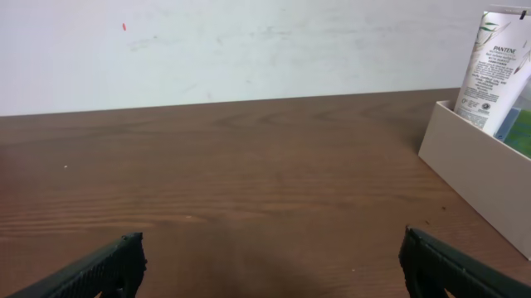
Q: in the end effector's frame, how should the end effector translate to align with the tube at (x=494, y=67)? Round it.
=> right: 10 inches / up: 1 inch
Along the line the hand is pointing, how far ahead of the fingertips does the tube at (x=494, y=67) lie? Round it.
=> 9 inches
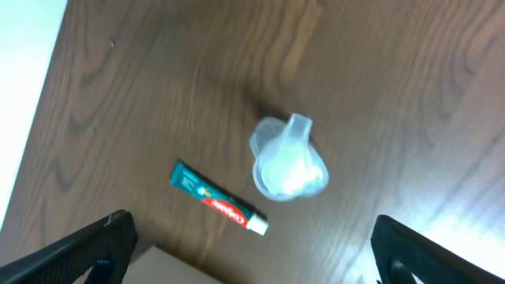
Along the line the hand is pointing, how far ahead of the fingertips does the toothpaste tube at (x=218, y=199) lie? Round it.
=> 8 inches
